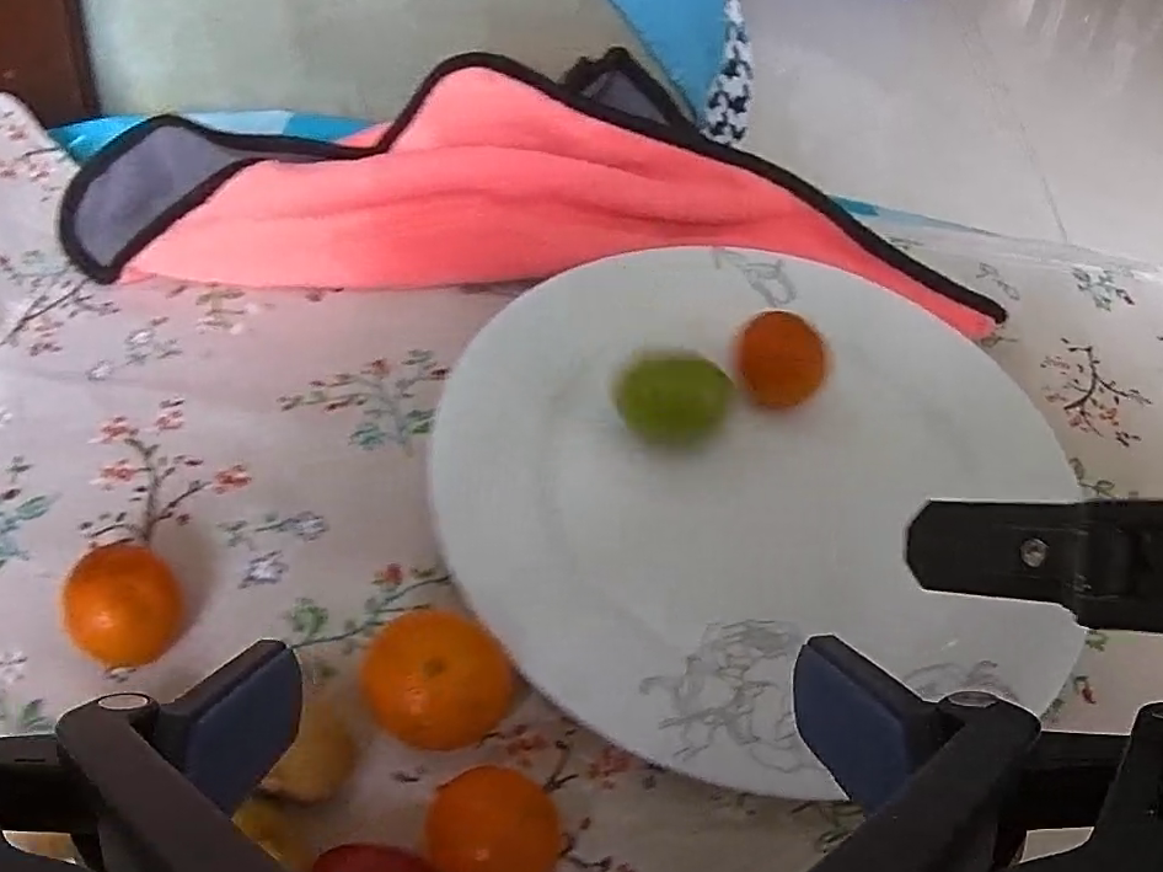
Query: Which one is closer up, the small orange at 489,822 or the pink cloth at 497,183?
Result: small orange
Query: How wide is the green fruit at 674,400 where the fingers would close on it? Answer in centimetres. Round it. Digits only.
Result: 3
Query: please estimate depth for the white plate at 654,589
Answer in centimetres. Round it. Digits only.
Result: 24
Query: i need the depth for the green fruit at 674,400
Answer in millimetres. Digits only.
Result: 261
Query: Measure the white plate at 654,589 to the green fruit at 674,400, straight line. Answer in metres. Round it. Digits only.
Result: 0.05
